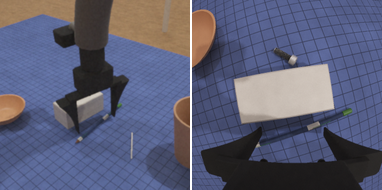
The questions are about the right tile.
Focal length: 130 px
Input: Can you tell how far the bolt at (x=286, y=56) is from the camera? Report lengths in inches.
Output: Roughly 5.8 inches.
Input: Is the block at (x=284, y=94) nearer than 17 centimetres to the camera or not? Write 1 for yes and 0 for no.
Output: 1
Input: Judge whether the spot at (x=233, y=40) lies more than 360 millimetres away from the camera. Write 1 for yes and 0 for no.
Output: 0
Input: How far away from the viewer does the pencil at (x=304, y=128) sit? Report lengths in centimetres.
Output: Close to 15.3 centimetres.
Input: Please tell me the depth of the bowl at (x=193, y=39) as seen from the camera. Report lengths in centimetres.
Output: The camera is 15.2 centimetres from the bowl at (x=193, y=39).
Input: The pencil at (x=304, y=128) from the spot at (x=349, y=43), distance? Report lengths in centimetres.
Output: About 13.1 centimetres apart.
